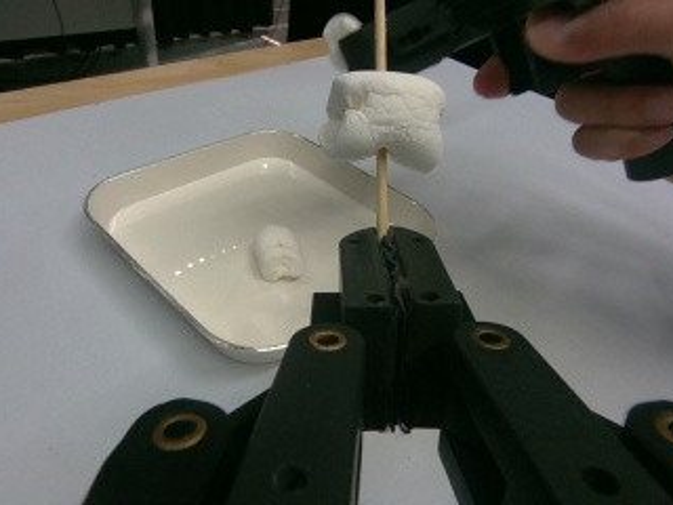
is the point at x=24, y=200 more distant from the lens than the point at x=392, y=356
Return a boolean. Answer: True
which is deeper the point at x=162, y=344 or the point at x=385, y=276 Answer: The point at x=162, y=344.
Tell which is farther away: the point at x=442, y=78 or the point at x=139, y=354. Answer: The point at x=442, y=78.
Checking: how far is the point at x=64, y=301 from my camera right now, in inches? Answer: ~8.1 inches.
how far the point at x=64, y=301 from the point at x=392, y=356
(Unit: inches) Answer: ~7.2 inches.
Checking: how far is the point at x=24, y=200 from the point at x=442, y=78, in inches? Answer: ~16.5 inches.
